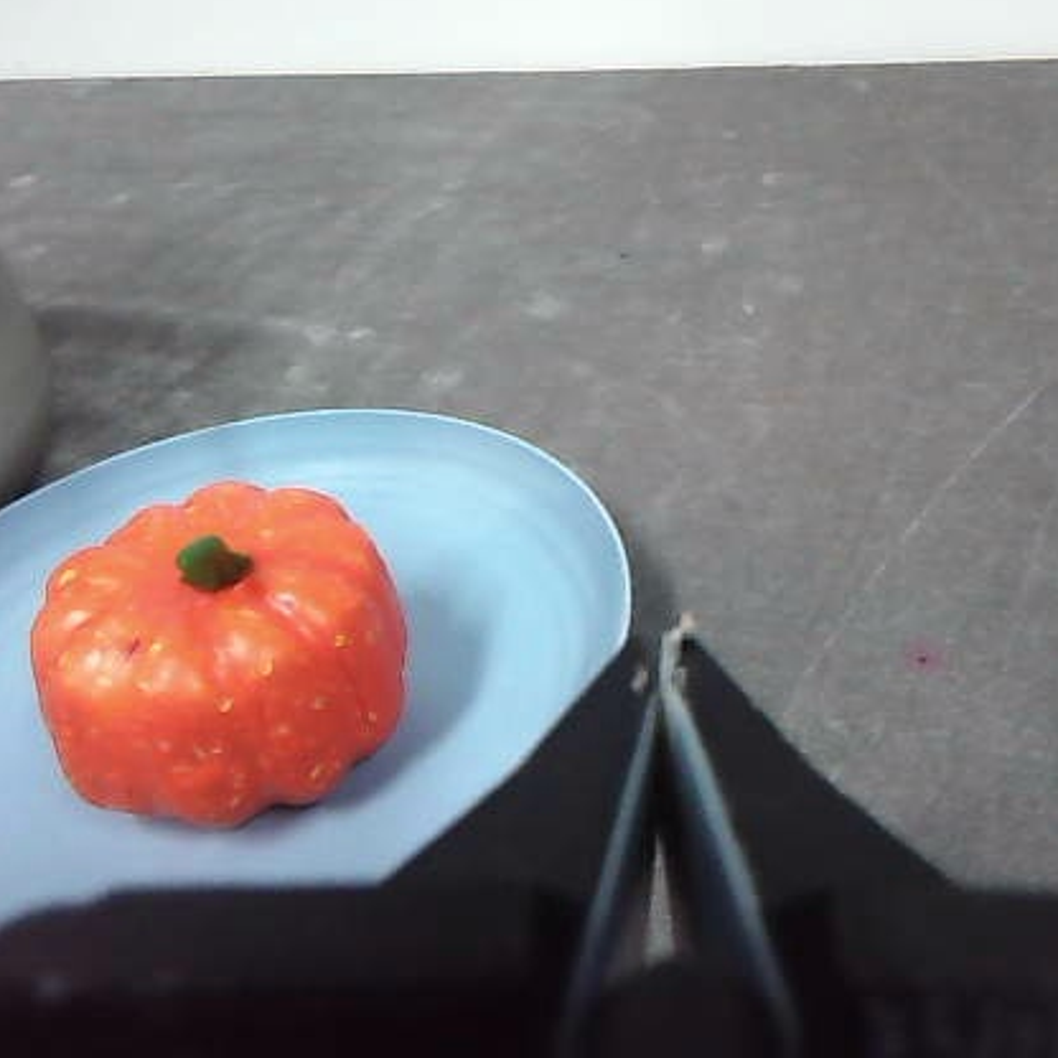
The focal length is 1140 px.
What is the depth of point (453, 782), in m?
0.268
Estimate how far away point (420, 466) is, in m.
0.358
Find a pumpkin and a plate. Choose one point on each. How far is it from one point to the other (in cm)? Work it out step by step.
Pumpkin: pixel (219, 649), depth ≈ 23.6 cm
Plate: pixel (502, 537), depth ≈ 33.6 cm
Difference in the image plane ≈ 4.6 cm
Depth difference = 33.6 - 23.6 = 10.0 cm
Straight-line distance = sqrt(difference in the image plane^2 + depth difference^2) = sqrt(4.6^2 + 10.0^2) = 11.0 cm
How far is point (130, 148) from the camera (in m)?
0.683
